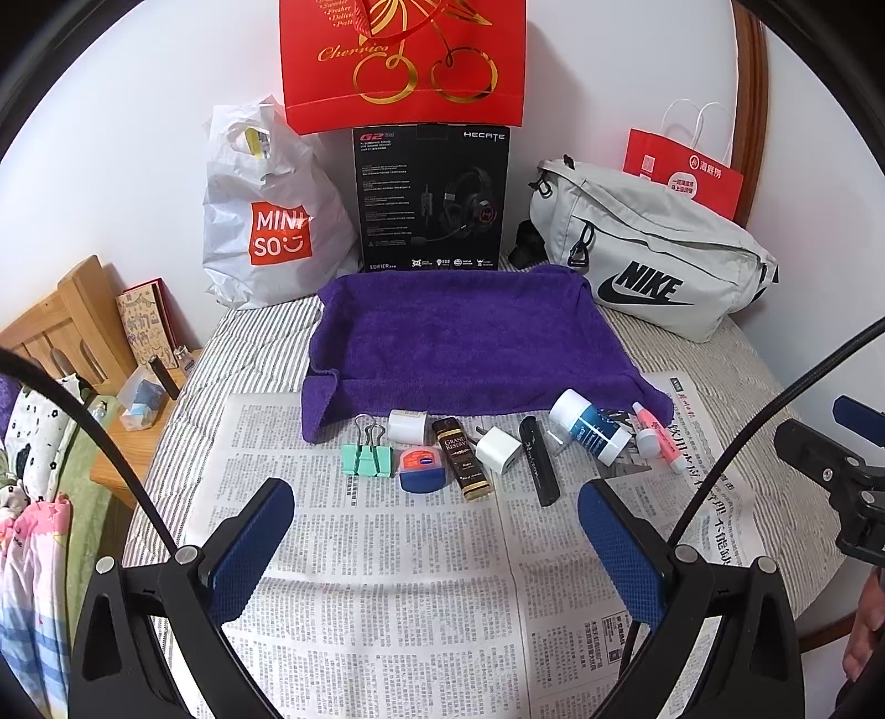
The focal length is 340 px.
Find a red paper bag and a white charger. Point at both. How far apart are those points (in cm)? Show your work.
Red paper bag: at (686, 172), depth ≈ 36.5 cm
White charger: at (499, 451), depth ≈ 26.5 cm
Difference in the image plane ≈ 54.7 cm
Depth difference = 36.5 - 26.5 = 10.0 cm
Straight-line distance = √(difference in the image plane² + depth difference²) = √(54.7² + 10.0²) = 55.6 cm
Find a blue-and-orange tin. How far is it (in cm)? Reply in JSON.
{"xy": [423, 469], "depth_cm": 25.9}
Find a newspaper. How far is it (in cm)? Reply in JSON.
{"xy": [388, 553], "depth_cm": 22.6}
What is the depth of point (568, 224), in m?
0.40
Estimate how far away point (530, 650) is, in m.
0.17
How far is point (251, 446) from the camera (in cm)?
29.1
